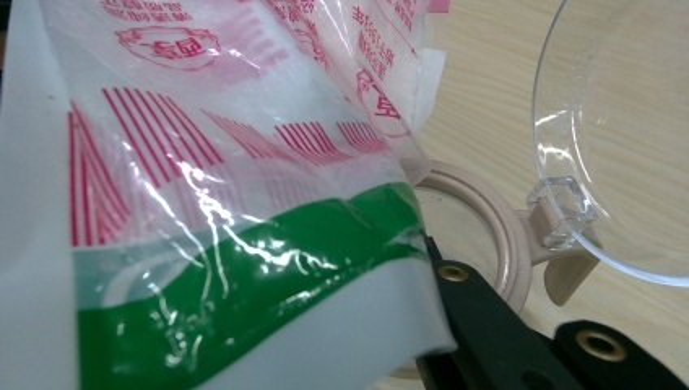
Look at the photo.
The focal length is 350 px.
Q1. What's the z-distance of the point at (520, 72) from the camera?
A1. 301 mm

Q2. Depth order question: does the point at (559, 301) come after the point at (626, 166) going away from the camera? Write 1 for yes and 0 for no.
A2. 0

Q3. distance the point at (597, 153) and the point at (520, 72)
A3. 100 mm

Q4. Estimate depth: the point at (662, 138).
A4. 239 mm

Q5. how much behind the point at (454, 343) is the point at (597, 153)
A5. 179 mm

